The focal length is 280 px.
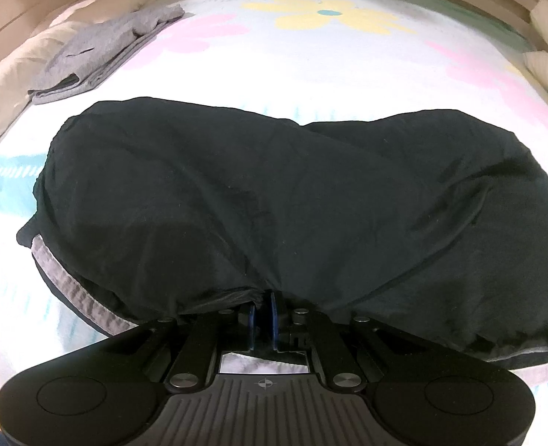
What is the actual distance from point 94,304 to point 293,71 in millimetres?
300

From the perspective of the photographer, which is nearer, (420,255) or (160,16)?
(420,255)

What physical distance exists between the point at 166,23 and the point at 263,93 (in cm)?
34.9

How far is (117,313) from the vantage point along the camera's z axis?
124 mm

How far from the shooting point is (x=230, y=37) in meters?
0.344

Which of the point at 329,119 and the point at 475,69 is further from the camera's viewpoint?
the point at 475,69

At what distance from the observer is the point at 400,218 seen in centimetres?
14.4

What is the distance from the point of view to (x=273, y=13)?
401 mm

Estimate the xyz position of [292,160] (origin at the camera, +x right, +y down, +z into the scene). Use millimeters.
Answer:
(11, -37, 160)

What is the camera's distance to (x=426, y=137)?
0.560ft

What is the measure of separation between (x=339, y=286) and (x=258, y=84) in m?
0.235

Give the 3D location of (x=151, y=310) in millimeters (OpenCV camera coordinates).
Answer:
(-61, 43, 121)

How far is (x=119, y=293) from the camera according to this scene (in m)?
0.124

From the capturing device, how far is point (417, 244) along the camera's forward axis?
138 millimetres

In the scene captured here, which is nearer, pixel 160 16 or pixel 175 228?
pixel 175 228

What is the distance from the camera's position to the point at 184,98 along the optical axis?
10.30 inches

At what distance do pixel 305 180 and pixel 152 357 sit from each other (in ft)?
0.393

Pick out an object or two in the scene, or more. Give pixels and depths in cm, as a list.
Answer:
- bed [342, 73]: 28.5 cm
- folded grey garment [102, 59]: 30.1 cm
- black pants [268, 196]: 14.8 cm
